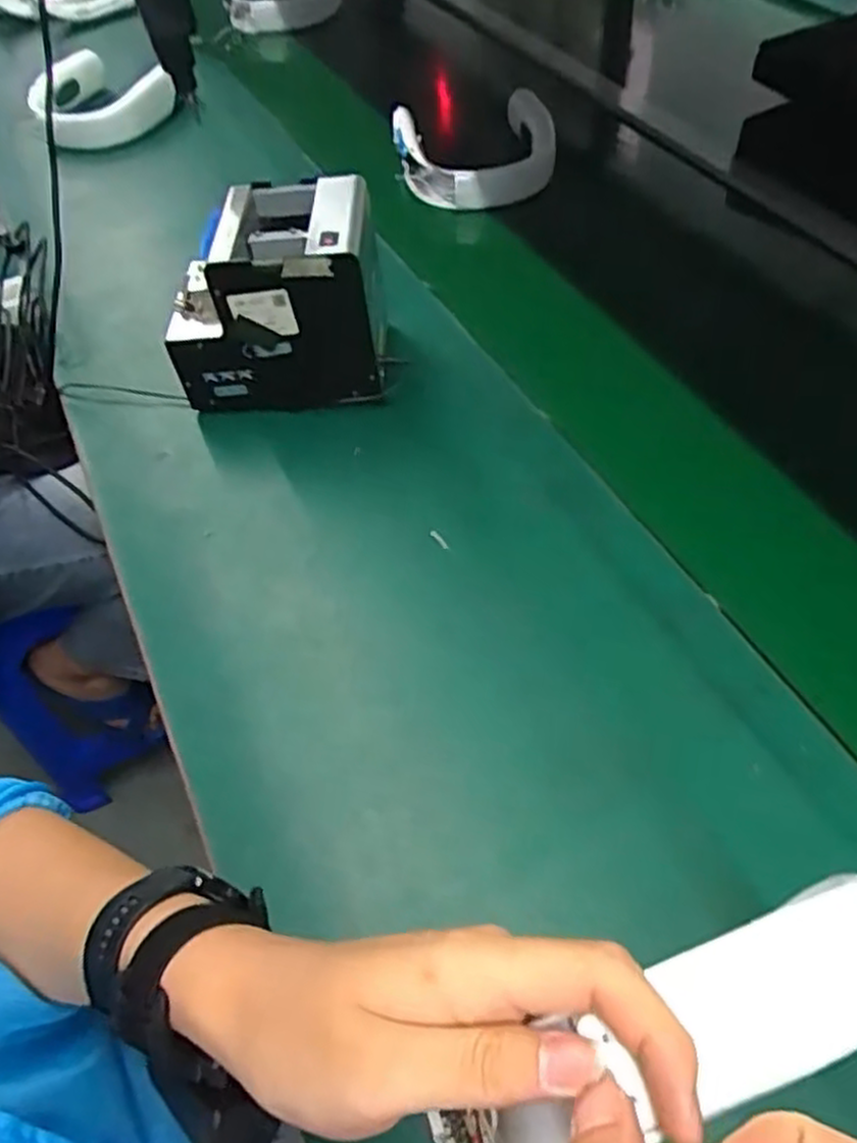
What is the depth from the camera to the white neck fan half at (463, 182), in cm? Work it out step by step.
Edge pixels: (393, 144), (556, 144)
Real size parallel to the image plane ~ 19.5 cm
Apparent size = 556 - 393 = 163 px
Focal length ~ 760 px
Distance from the camera = focal length * real size / apparent size = 760 * 19.5 / 163 = 90.9 cm
